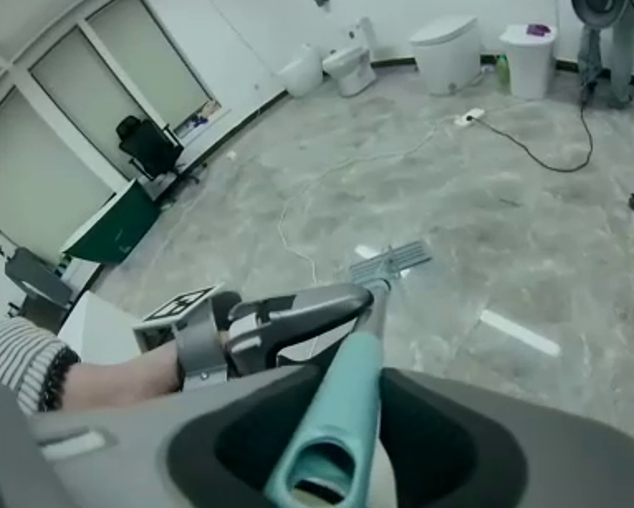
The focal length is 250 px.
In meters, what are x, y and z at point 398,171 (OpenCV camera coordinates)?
(0.453, -0.470, 1.320)

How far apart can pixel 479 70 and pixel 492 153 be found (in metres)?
1.22

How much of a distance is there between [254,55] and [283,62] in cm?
48.0

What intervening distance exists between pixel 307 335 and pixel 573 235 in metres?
1.09

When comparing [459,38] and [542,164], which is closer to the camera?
[542,164]

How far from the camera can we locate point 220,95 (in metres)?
3.22

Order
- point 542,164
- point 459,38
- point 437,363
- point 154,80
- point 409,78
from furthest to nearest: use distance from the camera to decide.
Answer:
point 154,80, point 409,78, point 459,38, point 542,164, point 437,363

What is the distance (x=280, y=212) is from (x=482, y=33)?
235.2cm

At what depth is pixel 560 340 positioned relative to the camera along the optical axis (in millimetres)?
539

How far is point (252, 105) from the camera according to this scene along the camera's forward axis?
3.49 m

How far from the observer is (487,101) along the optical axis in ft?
4.37

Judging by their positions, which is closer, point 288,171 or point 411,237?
point 411,237

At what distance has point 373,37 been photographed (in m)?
2.07

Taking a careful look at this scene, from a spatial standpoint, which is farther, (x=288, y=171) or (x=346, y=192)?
(x=288, y=171)

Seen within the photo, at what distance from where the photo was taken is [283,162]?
2057 millimetres

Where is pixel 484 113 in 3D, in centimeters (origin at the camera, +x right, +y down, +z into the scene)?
(106.5, -92.1, 127.0)

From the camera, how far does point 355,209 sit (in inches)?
51.28

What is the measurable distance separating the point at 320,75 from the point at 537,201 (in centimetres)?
334.7

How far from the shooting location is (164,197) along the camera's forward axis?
123.44 inches

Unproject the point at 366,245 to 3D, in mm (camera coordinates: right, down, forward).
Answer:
(227, -37, 1127)

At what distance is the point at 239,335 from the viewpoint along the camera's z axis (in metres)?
0.17

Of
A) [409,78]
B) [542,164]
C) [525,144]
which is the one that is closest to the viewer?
[542,164]

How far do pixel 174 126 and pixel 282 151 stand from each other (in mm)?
2161
